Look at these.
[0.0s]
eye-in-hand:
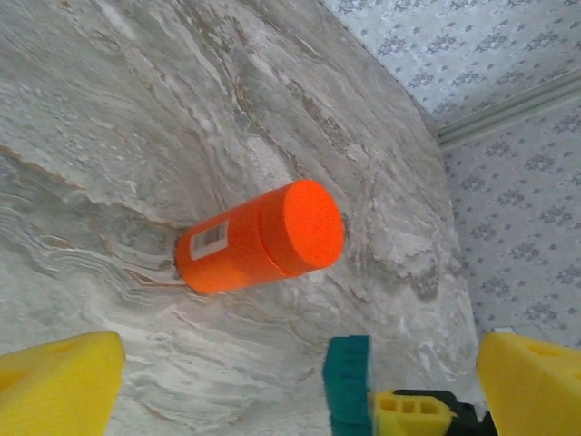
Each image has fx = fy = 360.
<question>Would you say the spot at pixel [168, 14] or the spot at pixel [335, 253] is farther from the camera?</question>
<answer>the spot at pixel [168, 14]</answer>
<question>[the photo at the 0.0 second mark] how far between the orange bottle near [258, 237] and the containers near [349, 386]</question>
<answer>roughly 0.086 m</answer>
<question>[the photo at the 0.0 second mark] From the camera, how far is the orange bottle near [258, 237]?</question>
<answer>roughly 0.192 m</answer>
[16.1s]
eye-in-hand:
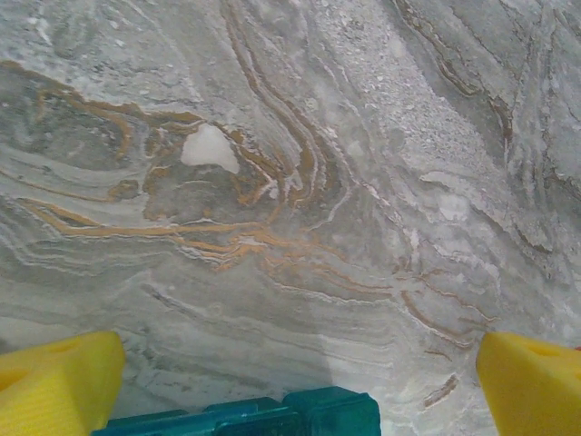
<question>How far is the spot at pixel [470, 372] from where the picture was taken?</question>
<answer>roughly 0.175 m</answer>
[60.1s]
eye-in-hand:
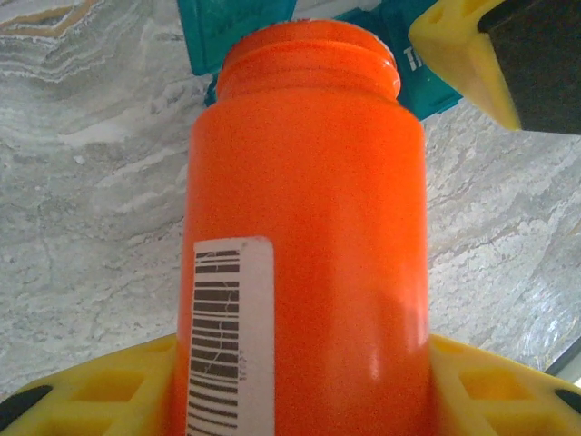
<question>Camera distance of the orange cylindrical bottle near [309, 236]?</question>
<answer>roughly 0.056 m</answer>
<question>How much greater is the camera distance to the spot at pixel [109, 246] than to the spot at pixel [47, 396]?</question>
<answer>roughly 0.056 m</answer>
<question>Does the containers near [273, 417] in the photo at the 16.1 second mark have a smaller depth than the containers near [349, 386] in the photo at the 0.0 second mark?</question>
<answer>yes</answer>
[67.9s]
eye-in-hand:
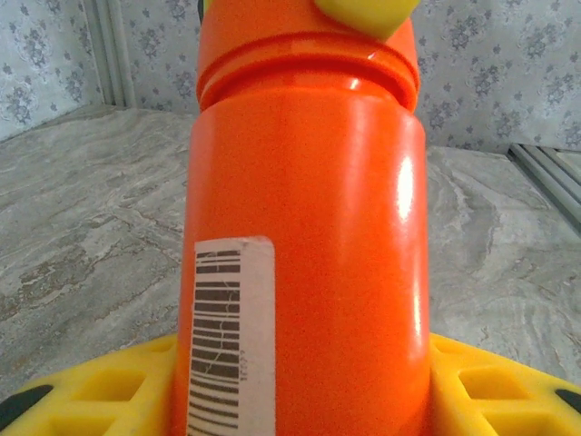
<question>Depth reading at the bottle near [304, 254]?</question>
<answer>roughly 0.055 m</answer>
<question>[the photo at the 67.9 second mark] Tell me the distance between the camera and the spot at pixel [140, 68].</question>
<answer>roughly 0.650 m</answer>
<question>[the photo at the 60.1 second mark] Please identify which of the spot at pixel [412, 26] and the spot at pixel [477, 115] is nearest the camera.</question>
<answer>the spot at pixel [412, 26]</answer>
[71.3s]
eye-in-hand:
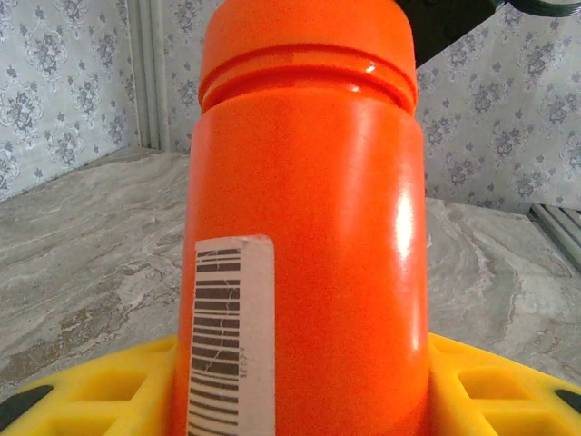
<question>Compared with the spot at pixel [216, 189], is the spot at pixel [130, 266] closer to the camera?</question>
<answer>no</answer>
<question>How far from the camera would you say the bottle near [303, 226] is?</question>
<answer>roughly 0.056 m</answer>
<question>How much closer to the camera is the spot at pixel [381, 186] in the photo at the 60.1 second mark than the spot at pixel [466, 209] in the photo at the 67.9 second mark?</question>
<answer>0.353 m</answer>
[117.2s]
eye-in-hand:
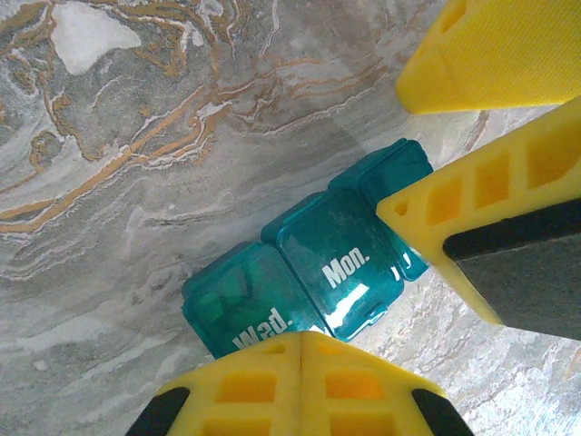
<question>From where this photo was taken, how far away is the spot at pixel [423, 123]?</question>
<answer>roughly 0.143 m</answer>
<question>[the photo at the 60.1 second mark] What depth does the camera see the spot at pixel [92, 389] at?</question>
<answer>roughly 0.067 m</answer>
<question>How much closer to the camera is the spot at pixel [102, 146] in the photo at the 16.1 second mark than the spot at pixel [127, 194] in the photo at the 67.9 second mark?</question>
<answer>0.264 m</answer>
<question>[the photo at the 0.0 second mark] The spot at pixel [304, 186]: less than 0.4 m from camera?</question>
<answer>yes</answer>
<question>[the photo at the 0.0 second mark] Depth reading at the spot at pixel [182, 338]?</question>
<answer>roughly 0.237 m</answer>
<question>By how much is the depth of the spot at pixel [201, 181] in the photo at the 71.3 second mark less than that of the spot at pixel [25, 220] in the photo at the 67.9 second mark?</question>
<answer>0.263 m</answer>
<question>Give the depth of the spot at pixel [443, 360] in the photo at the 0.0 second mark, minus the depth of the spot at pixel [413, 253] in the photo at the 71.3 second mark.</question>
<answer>0.453 m</answer>
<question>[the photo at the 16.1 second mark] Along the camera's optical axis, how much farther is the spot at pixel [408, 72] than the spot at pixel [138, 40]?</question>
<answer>roughly 0.068 m</answer>
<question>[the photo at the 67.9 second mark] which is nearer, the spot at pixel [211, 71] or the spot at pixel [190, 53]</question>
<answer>the spot at pixel [211, 71]</answer>
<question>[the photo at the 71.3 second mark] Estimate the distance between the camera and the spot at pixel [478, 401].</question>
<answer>roughly 0.060 m</answer>
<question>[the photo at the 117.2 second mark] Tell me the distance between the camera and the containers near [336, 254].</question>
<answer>roughly 0.100 m</answer>
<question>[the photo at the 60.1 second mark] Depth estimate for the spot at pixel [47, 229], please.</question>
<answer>roughly 0.111 m</answer>
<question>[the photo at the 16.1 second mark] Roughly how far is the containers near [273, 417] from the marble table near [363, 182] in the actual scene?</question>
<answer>roughly 0.104 m</answer>
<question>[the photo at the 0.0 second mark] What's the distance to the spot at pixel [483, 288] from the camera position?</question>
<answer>roughly 0.711 m</answer>
